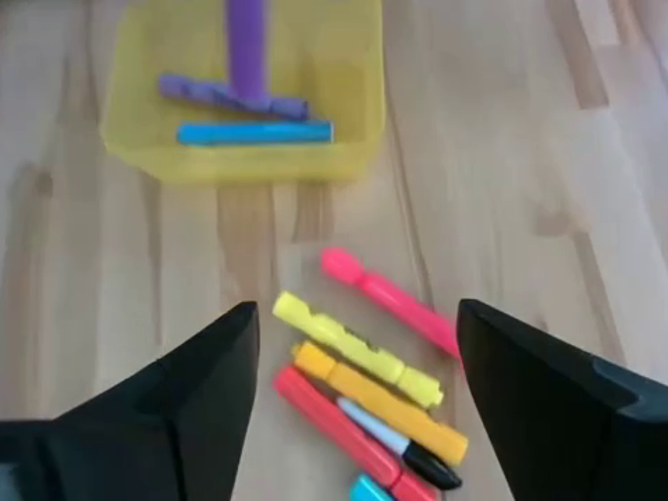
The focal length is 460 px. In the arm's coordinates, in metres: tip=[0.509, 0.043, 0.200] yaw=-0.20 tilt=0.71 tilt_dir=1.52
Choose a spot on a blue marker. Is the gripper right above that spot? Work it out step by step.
Blue marker: pixel (248, 132)
Spot straight below the gripper: (380, 376)
Gap right in the picture ≈ -0.090 m
Gap up in the picture ≈ 0.175 m
Picture right, in the arm's axes = (cos(yaw), sin(yaw)) = (cos(-0.20), sin(-0.20)) = (0.980, -0.199)
Picture up, in the arm's axes = (-sin(yaw), cos(yaw)) = (0.199, 0.980)
Move = gap right × picture right + gap up × picture up = -0.090 × (0.980, -0.199) + 0.175 × (0.199, 0.980) = (-0.053, 0.189) m
Goal = tip + move = (0.509, 0.043) + (-0.053, 0.189) = (0.456, 0.232) m
Length of the move = √((-0.053)² + 0.189²) = 0.196 m
Lined up (within 0.02 m)? 0.196 ≥ 0.02, so no
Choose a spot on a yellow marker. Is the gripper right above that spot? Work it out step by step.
Yellow marker: pixel (420, 387)
Spot straight below the gripper: (380, 376)
Gap right in the picture ≈ 0.025 m
Gap up in the picture ≈ -0.006 m
Picture right, in the arm's axes = (cos(yaw), sin(yaw)) = (cos(-0.20), sin(-0.20)) = (0.980, -0.199)
Picture up, in the arm's axes = (-sin(yaw), cos(yaw)) = (0.199, 0.980)
Move = gap right × picture right + gap up × picture up = 0.025 × (0.980, -0.199) + (-0.006) × (0.199, 0.980) = (0.023, -0.011) m
Goal = tip + move = (0.509, 0.043) + (0.023, -0.011) = (0.532, 0.032) m
Length of the move = √(0.023² + (-0.011)²) = 0.025 m
Lined up (within 0.02 m)? 0.025 ≥ 0.02, so no
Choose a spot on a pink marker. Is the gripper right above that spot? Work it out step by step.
Pink marker: pixel (341, 265)
Spot straight below the gripper: (380, 376)
Gap right in the picture ≈ -0.023 m
Gap up in the picture ≈ 0.073 m
Picture right, in the arm's axes = (cos(yaw), sin(yaw)) = (cos(-0.20), sin(-0.20)) = (0.980, -0.199)
Picture up, in the arm's axes = (-sin(yaw), cos(yaw)) = (0.199, 0.980)
Move = gap right × picture right + gap up × picture up = -0.023 × (0.980, -0.199) + 0.073 × (0.199, 0.980) = (-0.008, 0.076) m
Goal = tip + move = (0.509, 0.043) + (-0.008, 0.076) = (0.501, 0.119) m
Length of the move = √((-0.008)² + 0.076²) = 0.076 m
Lined up (within 0.02 m)? 0.076 ≥ 0.02, so no
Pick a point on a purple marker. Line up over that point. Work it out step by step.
Purple marker: pixel (180, 88)
Spot straight below the gripper: (380, 376)
Gap right in the picture ≈ -0.149 m
Gap up in the picture ≈ 0.220 m
Picture right, in the arm's axes = (cos(yaw), sin(yaw)) = (cos(-0.20), sin(-0.20)) = (0.980, -0.199)
Picture up, in the arm's axes = (-sin(yaw), cos(yaw)) = (0.199, 0.980)
Move = gap right × picture right + gap up × picture up = -0.149 × (0.980, -0.199) + 0.220 × (0.199, 0.980) = (-0.102, 0.245) m
Goal = tip + move = (0.509, 0.043) + (-0.102, 0.245) = (0.407, 0.288) m
Length of the move = √((-0.102)² + 0.245²) = 0.265 m
Lined up before the move (within 0.02 m)? 0.265 ≥ 0.02, so no
